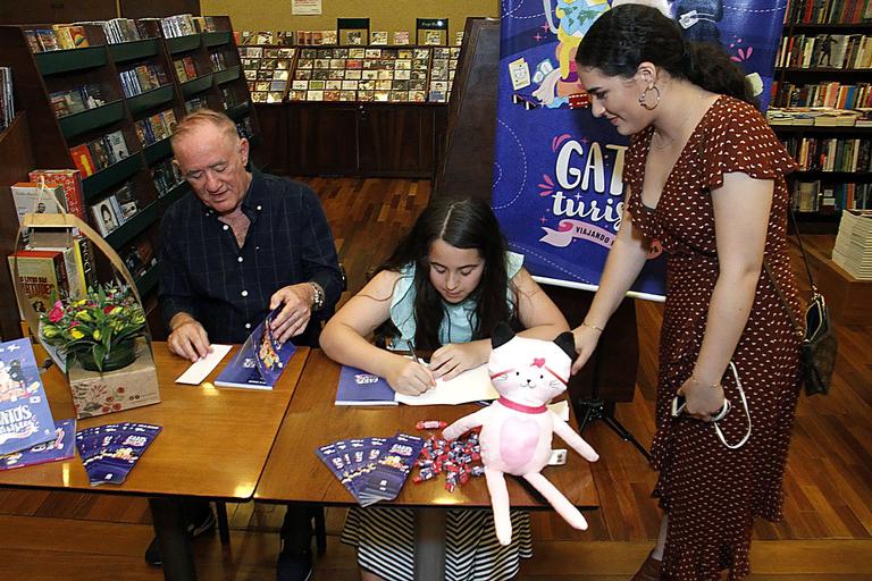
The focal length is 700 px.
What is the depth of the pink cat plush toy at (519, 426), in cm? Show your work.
Edge pixels: (511, 335), (511, 542)
Real size ≈ 35.9 cm
Size in pixels = 542 - 335 = 207 px
Distance = focal length * real size / size in pixels = 700 * 35.9 / 207 = 121.4 cm
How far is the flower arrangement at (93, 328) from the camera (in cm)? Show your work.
Edge pixels: (39, 327), (146, 327)
Real size ≈ 22.1 cm
Size in pixels = 146 - 39 = 107 px
Distance = focal length * real size / size in pixels = 700 * 22.1 / 107 = 144.6 cm
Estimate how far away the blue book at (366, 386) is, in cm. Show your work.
Edge pixels: (335, 392), (395, 392)
Real size ≈ 13.4 cm
Size in pixels = 395 - 335 = 60 px
Distance = focal length * real size / size in pixels = 700 * 13.4 / 60 = 156.3 cm
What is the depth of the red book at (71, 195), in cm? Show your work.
Edge pixels: (29, 172), (87, 219)
Real size ≈ 28.1 cm
Size in pixels = sqrt((87 - 29)^2 + (219 - 172)^2) = 75 px
Distance = focal length * real size / size in pixels = 700 * 28.1 / 75 = 262.3 cm
